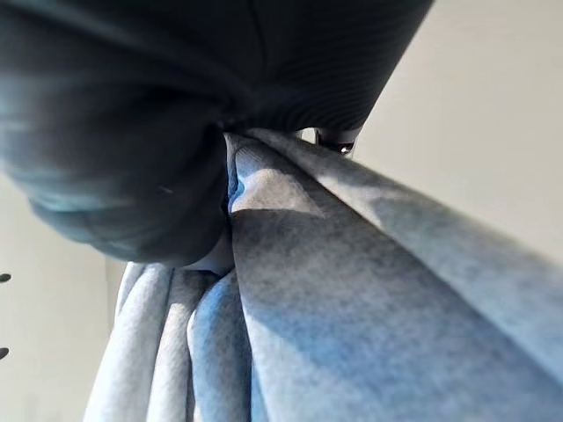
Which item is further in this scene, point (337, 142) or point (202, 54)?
point (337, 142)

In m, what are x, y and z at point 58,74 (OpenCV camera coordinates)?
(-0.036, -0.026, 0.048)

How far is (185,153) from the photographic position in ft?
0.223

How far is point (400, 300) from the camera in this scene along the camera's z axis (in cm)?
7.2

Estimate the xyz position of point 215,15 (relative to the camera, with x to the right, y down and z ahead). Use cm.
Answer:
(-1.0, -3.9, 5.1)

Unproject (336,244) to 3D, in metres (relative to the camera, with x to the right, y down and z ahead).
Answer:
(0.020, 0.006, 0.080)

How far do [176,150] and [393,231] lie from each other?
2.34 inches

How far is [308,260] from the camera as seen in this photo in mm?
80

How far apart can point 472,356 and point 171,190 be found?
0.079 metres

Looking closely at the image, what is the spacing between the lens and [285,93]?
0.260ft

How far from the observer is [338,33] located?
2.50 inches

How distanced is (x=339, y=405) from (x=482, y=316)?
0.130ft

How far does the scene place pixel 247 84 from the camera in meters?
0.069

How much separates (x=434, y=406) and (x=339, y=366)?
0.021 meters

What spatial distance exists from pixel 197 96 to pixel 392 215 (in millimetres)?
57

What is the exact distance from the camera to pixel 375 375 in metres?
0.068

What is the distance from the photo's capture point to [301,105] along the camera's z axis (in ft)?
0.283

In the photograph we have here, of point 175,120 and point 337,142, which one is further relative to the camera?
point 337,142

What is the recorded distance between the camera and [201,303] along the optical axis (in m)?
0.084

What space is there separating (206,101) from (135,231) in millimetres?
38

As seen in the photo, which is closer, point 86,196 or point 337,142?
point 86,196
